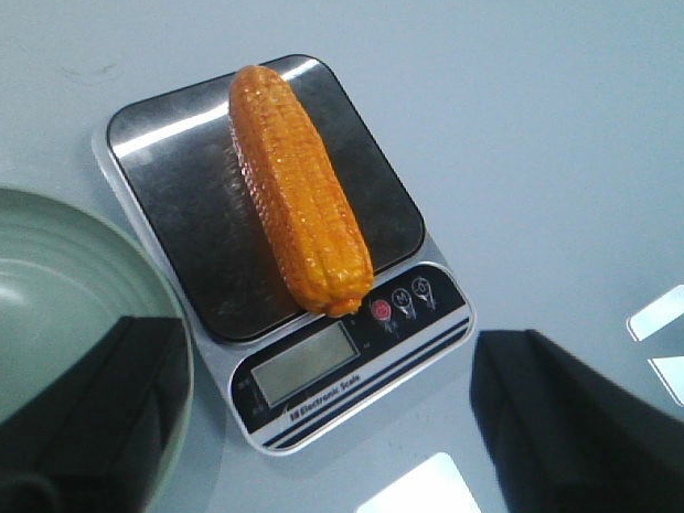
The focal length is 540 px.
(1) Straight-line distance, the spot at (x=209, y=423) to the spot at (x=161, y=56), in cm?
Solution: About 22.6 cm
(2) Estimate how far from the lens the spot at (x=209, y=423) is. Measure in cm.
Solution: About 28.0 cm
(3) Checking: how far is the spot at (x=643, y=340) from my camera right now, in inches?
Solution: About 14.5 in
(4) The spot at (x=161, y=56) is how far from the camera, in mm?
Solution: About 342 mm
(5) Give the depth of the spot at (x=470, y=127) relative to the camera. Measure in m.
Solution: About 0.393 m
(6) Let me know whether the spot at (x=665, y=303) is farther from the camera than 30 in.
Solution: No
